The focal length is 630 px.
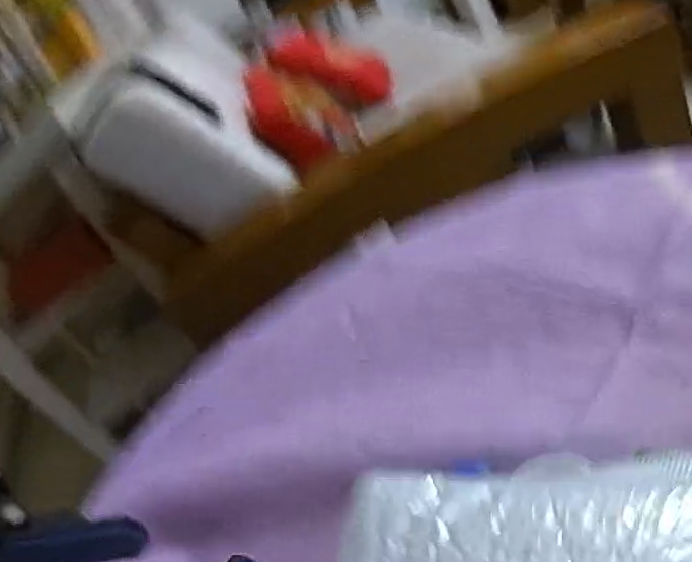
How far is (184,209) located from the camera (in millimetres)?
880

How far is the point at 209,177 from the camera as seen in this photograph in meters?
0.866

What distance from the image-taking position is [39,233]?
45.30 inches

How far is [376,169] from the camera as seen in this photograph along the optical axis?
83.7 centimetres

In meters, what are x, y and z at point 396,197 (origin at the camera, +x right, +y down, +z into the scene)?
(0.066, -0.114, 0.859)

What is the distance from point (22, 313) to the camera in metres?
1.170

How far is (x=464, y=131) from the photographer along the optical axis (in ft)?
2.711

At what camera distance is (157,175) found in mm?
848

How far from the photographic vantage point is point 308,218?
0.858 m

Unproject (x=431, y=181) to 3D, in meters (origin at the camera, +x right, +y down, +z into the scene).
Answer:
(0.112, -0.137, 0.856)

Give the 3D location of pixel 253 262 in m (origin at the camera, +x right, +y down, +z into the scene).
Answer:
(-0.130, -0.028, 0.878)

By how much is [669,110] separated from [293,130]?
570 millimetres

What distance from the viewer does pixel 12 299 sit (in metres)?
1.169
